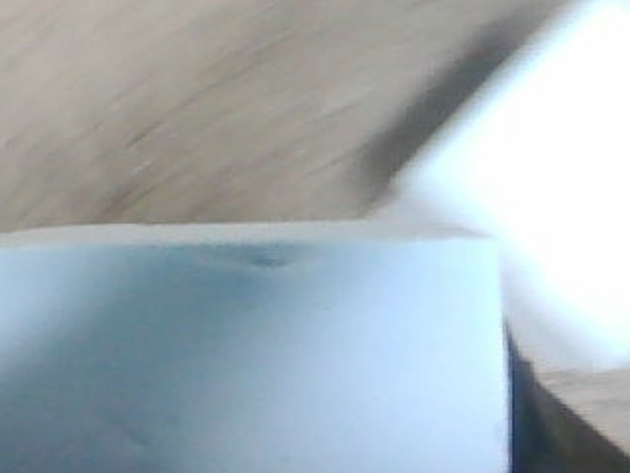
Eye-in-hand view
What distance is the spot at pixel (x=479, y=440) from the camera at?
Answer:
9.4 cm
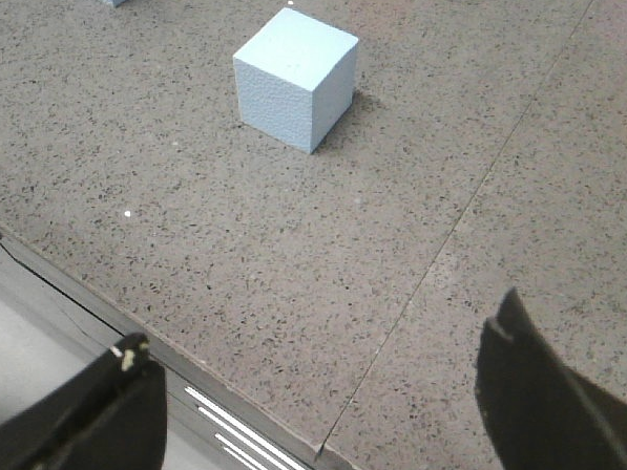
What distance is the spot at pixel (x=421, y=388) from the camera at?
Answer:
27.9 cm
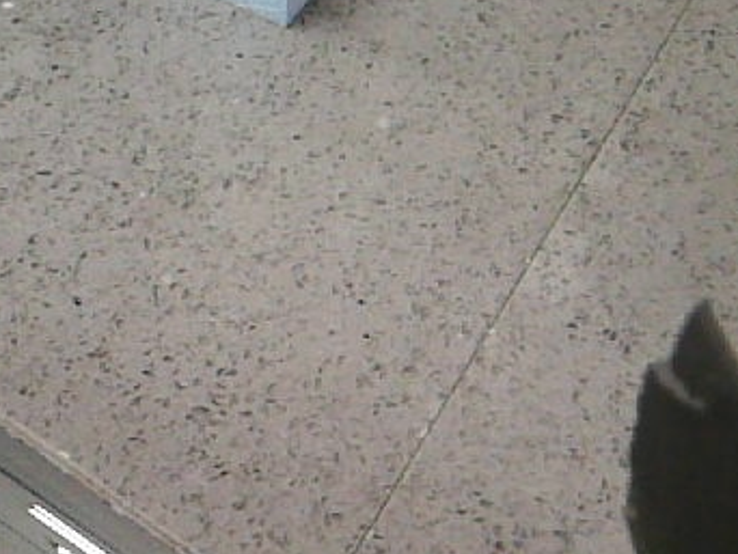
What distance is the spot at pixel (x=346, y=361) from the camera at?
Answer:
30.1 cm
